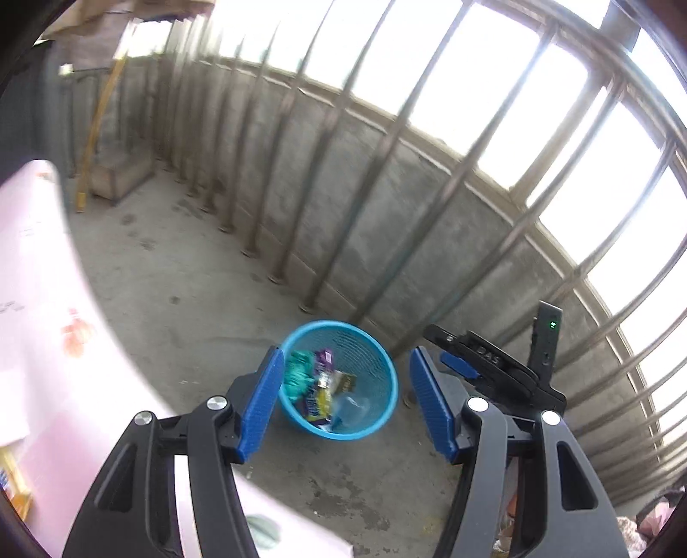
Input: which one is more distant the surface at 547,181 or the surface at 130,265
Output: The surface at 130,265.
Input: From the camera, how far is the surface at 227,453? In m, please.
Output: Around 0.062 meters.
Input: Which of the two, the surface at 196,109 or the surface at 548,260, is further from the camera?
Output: The surface at 196,109.
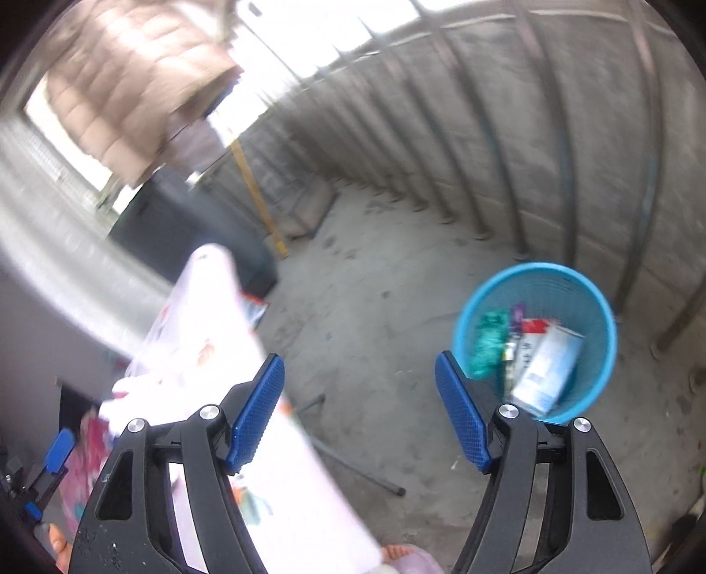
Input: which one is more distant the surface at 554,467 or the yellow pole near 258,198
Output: The yellow pole near 258,198.
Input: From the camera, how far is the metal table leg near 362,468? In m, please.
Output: Around 0.572 meters.
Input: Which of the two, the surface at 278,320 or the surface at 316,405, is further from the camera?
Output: The surface at 278,320.
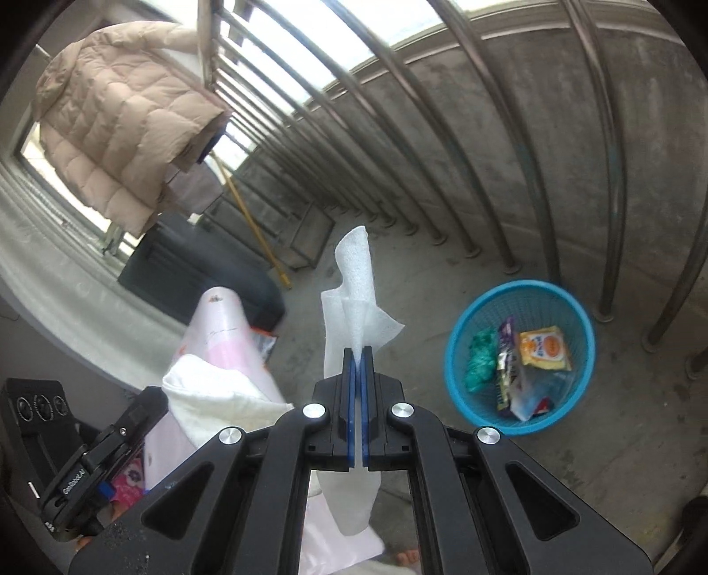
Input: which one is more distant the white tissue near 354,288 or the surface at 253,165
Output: The surface at 253,165.
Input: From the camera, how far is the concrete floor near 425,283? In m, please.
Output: Around 0.883 meters.
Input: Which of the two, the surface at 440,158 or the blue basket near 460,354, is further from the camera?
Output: The surface at 440,158.
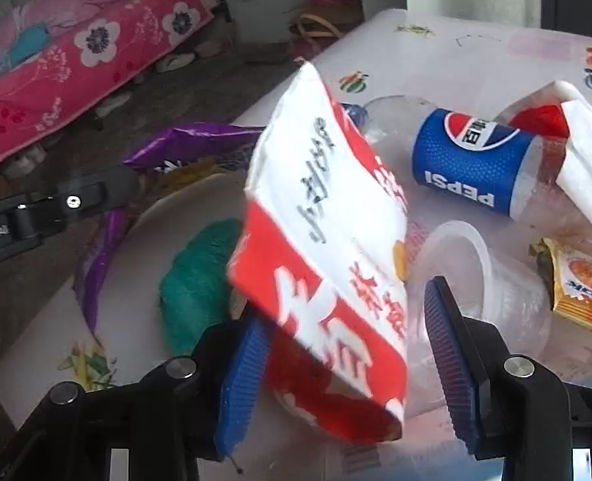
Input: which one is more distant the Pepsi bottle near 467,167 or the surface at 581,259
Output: The Pepsi bottle near 467,167.
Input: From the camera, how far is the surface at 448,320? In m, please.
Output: Around 0.095 meters.
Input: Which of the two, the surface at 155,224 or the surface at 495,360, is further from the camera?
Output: The surface at 155,224.
